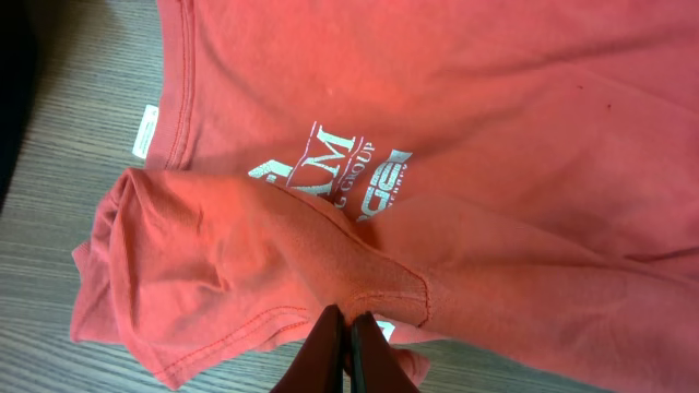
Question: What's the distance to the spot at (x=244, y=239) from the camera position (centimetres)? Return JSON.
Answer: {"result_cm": 19.5}

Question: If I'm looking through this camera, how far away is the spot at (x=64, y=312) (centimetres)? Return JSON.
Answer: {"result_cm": 23.4}

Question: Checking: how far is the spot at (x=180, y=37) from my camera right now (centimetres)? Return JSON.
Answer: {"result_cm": 21.7}

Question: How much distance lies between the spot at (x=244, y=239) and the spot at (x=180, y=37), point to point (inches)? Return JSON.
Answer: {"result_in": 5.2}

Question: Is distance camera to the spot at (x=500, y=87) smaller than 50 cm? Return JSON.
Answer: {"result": true}

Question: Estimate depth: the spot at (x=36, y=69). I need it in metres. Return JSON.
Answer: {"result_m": 0.225}

